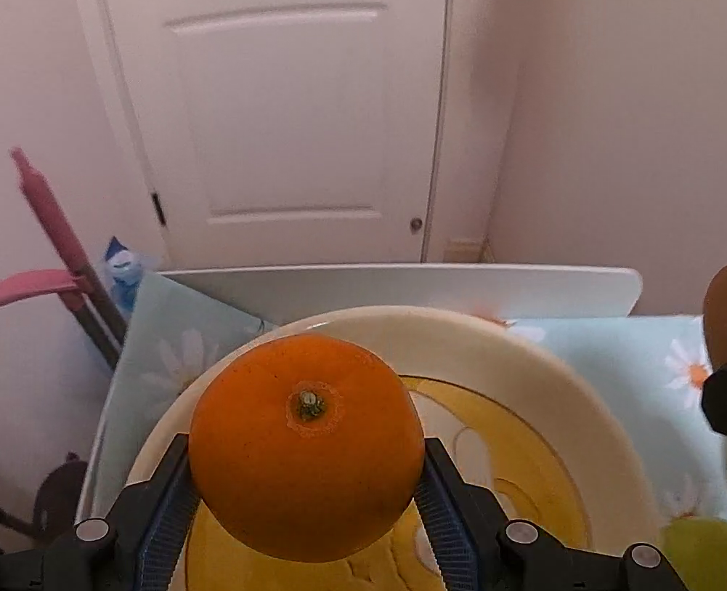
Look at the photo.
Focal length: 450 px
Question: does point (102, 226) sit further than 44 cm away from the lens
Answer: yes

